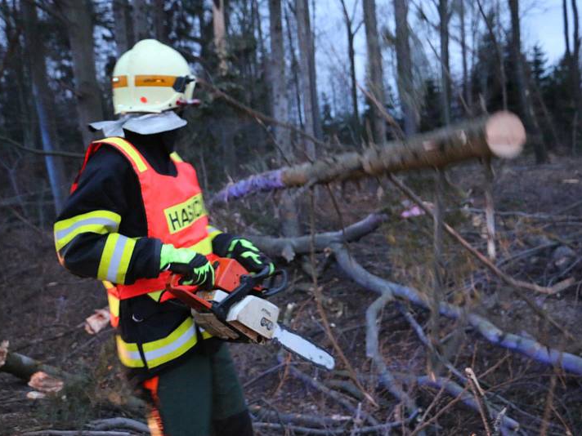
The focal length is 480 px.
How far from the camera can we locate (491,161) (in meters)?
1.37

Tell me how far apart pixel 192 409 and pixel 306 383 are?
166cm

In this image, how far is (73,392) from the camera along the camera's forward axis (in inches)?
113

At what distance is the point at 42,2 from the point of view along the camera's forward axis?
4784 millimetres

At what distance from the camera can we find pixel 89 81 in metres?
4.98

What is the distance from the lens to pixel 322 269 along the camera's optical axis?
534 centimetres

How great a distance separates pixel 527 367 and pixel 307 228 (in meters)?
3.96

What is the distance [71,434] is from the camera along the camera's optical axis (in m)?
2.49

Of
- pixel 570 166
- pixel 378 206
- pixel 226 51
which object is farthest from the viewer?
pixel 570 166

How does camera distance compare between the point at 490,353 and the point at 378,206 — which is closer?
the point at 490,353

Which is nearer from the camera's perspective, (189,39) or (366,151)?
(366,151)

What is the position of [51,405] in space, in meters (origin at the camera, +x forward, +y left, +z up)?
(2.73, 1.35, -1.06)

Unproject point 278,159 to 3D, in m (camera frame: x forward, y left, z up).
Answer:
(4.07, 0.11, 0.50)

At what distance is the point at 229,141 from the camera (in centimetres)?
1276

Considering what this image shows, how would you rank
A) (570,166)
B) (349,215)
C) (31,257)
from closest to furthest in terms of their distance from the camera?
(349,215) < (31,257) < (570,166)

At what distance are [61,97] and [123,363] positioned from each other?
45.6 feet

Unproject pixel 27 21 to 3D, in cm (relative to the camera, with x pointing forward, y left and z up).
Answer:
(575, 312, 233)

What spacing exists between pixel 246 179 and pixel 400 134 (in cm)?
299

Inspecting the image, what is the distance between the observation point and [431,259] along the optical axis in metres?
2.36

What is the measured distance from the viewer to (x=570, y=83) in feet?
74.5

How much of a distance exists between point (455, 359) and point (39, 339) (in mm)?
4133

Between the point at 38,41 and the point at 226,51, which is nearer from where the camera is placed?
the point at 38,41

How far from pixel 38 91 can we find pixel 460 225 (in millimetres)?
6382
